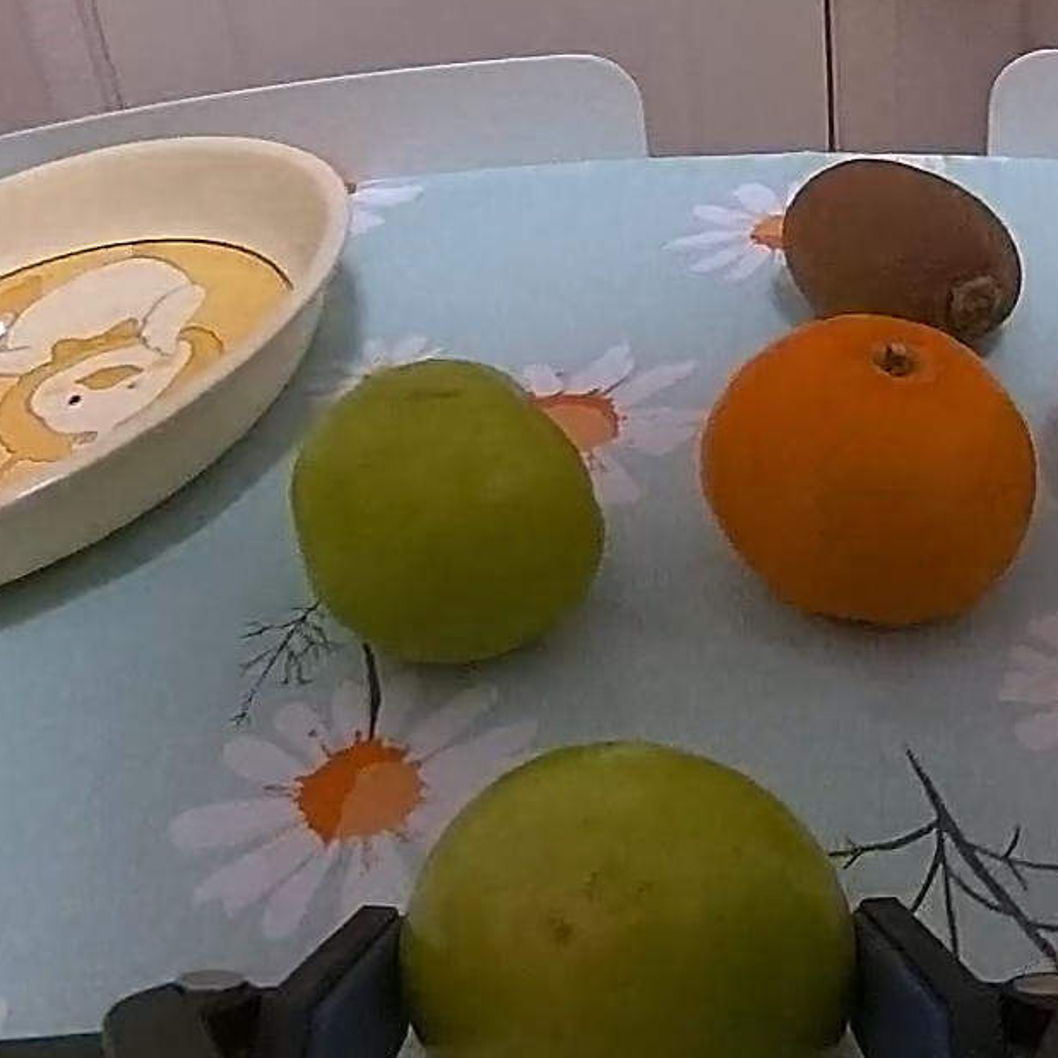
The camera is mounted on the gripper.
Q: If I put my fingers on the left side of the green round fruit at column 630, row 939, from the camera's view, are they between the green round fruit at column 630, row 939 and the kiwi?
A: No.
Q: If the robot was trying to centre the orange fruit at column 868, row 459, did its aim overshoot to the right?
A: No.
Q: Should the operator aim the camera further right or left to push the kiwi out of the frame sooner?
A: Left.
